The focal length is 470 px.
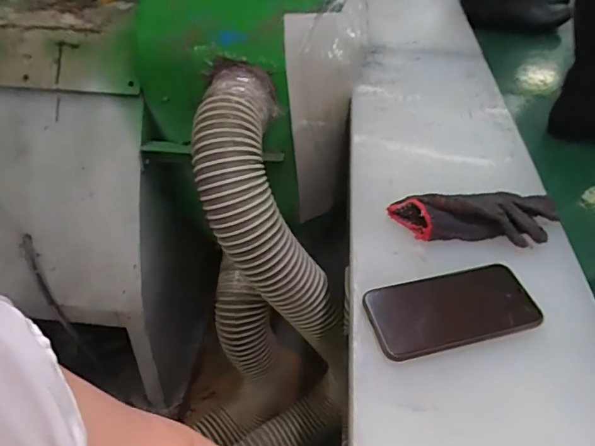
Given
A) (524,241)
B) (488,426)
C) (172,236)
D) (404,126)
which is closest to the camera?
(488,426)

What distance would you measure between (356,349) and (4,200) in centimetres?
82.1

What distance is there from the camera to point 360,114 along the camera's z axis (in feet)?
2.304

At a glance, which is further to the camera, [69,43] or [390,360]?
[69,43]

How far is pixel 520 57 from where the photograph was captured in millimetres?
999

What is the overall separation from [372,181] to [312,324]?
385mm

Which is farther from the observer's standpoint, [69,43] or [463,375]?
[69,43]

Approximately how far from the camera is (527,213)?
54.5cm

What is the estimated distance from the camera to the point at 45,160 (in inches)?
35.48

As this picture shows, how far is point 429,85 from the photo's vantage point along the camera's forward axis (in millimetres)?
800

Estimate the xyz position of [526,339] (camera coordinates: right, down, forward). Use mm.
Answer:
(209, 106, 433)

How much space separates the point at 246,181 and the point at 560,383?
46.4 centimetres

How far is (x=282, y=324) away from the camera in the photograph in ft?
3.961

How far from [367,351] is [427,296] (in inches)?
3.44

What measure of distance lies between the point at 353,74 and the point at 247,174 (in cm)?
25.6

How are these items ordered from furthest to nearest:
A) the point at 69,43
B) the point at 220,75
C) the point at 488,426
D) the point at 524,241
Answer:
1. the point at 69,43
2. the point at 220,75
3. the point at 524,241
4. the point at 488,426

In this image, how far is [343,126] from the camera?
844 mm

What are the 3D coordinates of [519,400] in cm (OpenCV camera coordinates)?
(18.4, 14.8, 39.4)

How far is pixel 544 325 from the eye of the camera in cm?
44.2

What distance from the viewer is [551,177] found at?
688 millimetres

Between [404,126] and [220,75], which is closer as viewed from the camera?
[404,126]

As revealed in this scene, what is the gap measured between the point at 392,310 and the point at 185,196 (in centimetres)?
63.6

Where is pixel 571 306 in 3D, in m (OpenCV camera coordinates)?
(0.266, 0.081, 0.459)
